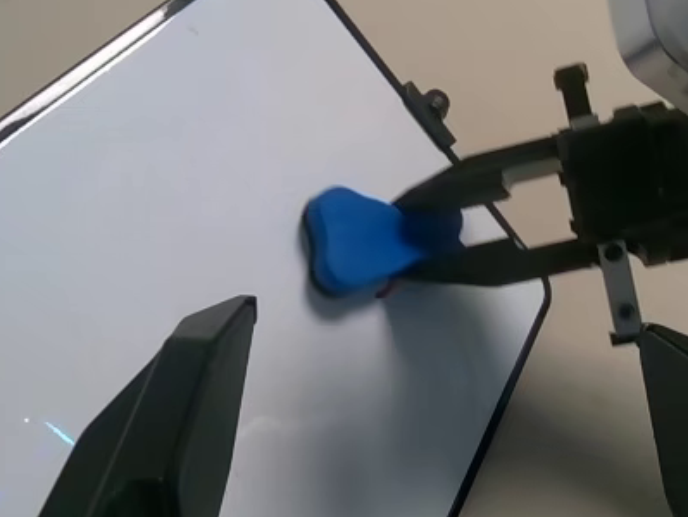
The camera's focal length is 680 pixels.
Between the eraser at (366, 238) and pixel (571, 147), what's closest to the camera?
Pixel (571, 147).
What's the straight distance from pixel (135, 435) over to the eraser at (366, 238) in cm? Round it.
21 cm.
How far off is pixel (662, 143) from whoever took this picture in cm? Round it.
23 cm.
